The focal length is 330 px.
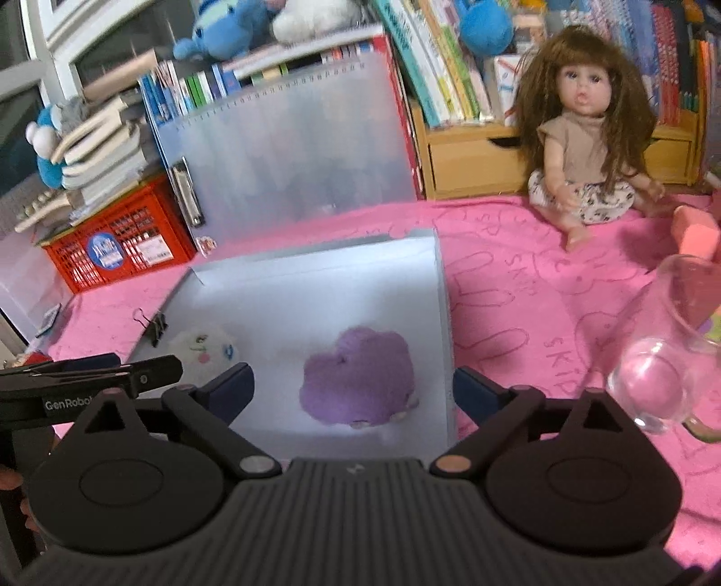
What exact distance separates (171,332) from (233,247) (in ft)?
0.550

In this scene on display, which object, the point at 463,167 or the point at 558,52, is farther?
the point at 463,167

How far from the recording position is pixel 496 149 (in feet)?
1.273

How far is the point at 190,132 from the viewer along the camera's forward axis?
1.240ft

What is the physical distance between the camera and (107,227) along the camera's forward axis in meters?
0.455

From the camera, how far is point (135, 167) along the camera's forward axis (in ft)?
1.254

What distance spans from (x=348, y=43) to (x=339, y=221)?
0.237 meters

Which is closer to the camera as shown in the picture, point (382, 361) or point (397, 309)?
point (382, 361)

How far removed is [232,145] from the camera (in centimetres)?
39.5

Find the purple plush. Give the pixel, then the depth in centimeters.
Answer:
(358,377), 20.7 centimeters

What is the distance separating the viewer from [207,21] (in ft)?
1.130

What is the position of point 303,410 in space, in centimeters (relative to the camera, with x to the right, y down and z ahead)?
(-3.8, 9.0, 23.2)

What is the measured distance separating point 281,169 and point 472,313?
0.983ft

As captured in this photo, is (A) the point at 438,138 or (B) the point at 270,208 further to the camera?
(B) the point at 270,208

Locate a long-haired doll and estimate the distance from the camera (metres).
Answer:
(586, 135), 0.285 metres

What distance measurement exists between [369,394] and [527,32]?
1.508ft

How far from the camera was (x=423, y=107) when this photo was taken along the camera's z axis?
1.324ft

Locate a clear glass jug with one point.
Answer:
(667,352)

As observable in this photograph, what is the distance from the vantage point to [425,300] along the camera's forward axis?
29.0 centimetres

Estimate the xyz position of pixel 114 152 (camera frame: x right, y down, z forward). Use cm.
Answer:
(-35.3, -19.6, 36.8)
